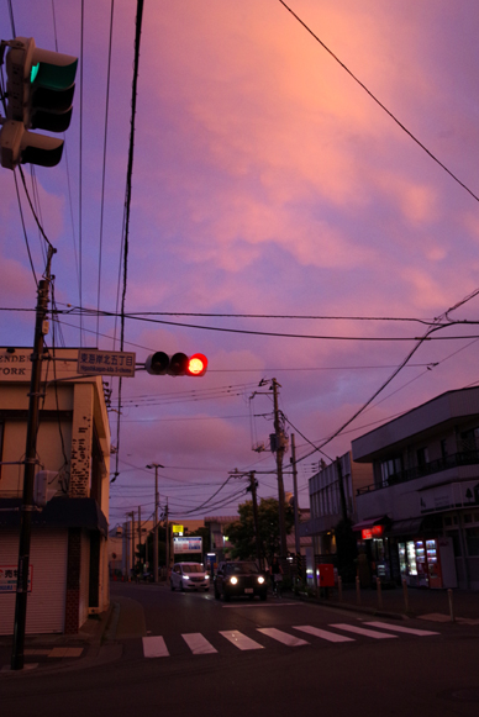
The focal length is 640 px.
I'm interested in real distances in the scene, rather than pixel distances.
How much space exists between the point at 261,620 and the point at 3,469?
841cm

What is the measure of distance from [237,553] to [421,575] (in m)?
34.5

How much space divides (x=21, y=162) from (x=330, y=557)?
37.9 m

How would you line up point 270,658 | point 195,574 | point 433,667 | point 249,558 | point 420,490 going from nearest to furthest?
1. point 433,667
2. point 270,658
3. point 420,490
4. point 195,574
5. point 249,558

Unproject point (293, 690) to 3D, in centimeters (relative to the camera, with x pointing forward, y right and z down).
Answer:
(804, 67, 415)

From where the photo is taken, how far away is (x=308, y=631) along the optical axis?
14892mm

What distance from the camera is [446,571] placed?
27.8 m

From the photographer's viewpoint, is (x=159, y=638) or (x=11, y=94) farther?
(x=159, y=638)

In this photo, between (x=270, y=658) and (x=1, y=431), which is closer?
(x=270, y=658)

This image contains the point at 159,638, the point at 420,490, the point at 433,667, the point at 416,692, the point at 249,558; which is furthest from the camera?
the point at 249,558

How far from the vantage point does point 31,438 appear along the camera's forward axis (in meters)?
12.5

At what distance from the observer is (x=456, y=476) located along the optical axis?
88.8 feet

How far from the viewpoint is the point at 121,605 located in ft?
90.8

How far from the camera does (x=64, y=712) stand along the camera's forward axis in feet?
24.1

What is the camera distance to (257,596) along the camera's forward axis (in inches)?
1185

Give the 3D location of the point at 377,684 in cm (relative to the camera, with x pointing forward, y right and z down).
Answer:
(816, 175, 414)

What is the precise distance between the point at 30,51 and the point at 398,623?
1517 cm

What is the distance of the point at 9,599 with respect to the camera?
16.5 metres

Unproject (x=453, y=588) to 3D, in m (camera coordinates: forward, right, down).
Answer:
(27.65, 9.22, 9.89)

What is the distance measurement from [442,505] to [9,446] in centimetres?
1838

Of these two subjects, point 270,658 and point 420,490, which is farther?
point 420,490

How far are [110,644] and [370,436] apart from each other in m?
25.4

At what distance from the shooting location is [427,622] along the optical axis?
15.9 metres
